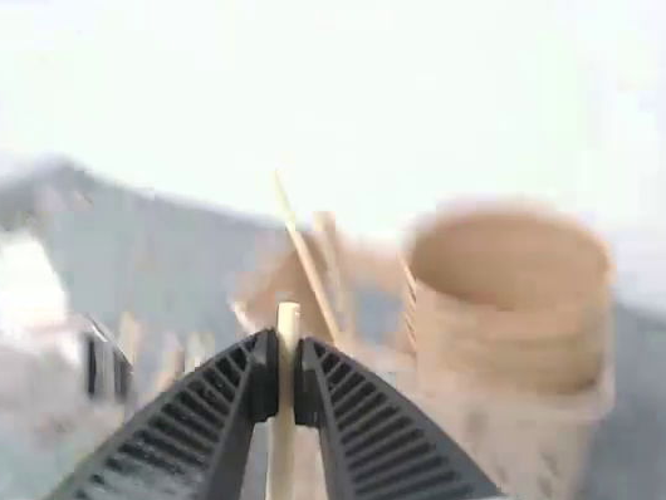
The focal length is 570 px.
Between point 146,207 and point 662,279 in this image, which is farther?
point 146,207

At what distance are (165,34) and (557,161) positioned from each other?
1.208 feet

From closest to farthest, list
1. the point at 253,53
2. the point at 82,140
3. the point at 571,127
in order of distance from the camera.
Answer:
the point at 571,127
the point at 253,53
the point at 82,140

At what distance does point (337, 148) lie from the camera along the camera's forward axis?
1.702 ft

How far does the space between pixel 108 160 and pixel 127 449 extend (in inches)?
25.48

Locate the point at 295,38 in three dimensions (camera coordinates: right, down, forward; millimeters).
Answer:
(-31, -177, 470)

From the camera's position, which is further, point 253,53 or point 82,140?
point 82,140

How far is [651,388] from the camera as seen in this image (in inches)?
15.03

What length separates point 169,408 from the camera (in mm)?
97

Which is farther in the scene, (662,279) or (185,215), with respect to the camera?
(185,215)

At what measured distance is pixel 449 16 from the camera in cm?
40.5

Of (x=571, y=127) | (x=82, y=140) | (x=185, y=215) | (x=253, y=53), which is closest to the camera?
(x=571, y=127)

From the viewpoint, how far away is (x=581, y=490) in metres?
0.328

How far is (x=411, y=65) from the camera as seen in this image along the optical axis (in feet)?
1.445

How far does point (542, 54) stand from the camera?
39.3cm

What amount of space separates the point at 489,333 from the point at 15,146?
73.2cm

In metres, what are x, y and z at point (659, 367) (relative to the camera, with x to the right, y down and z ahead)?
(0.224, 0.081, 0.396)

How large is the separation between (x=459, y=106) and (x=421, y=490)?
400 mm

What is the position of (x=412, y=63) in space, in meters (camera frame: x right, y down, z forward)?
(0.062, -0.146, 0.438)

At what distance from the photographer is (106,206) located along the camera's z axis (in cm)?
58.8

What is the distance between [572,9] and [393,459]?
368 millimetres

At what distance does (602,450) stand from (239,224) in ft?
1.173

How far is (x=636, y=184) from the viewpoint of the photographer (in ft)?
1.385
